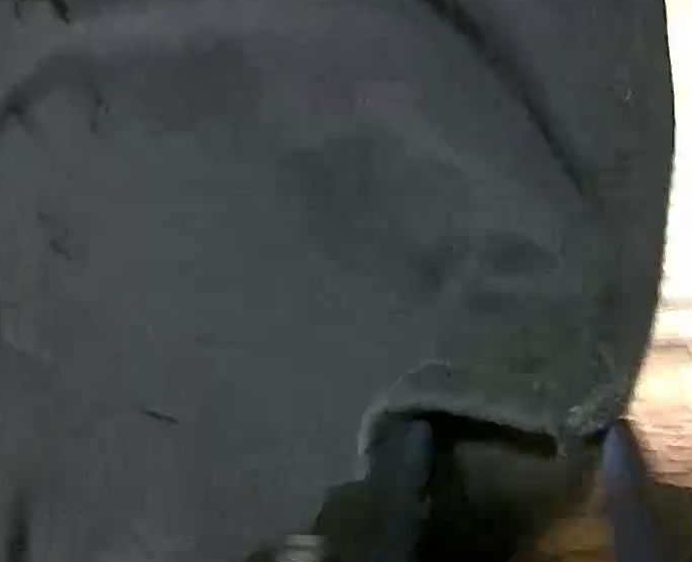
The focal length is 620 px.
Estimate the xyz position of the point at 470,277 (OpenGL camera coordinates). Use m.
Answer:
(0.029, 0.001, -0.146)

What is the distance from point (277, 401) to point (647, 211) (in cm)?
10.9

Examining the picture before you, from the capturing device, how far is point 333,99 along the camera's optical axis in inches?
6.87

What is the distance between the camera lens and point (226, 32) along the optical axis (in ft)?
0.656

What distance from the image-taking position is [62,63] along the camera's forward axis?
0.258 m

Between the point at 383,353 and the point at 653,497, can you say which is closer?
the point at 653,497

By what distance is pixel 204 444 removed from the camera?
7.16 inches

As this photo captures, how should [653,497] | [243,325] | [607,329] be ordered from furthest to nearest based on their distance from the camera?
[243,325] → [607,329] → [653,497]

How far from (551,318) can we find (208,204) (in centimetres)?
11.5

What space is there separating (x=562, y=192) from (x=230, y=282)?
0.331 feet

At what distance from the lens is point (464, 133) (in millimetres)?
152

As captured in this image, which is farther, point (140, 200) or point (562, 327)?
point (140, 200)

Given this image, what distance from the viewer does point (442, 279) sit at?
0.493ft

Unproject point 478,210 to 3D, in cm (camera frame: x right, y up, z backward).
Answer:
(3.2, 1.7, -14.6)

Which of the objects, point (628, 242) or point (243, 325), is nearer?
point (628, 242)

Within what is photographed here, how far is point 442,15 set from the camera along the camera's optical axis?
161mm

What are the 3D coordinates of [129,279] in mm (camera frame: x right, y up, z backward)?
(-77, 0, -211)

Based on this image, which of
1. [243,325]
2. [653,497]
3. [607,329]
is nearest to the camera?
[653,497]

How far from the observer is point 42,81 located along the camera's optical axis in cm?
26.6

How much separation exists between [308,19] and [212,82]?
41mm

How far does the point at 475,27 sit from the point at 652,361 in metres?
0.097

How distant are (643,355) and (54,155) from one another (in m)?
0.244

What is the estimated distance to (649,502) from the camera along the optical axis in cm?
8.1
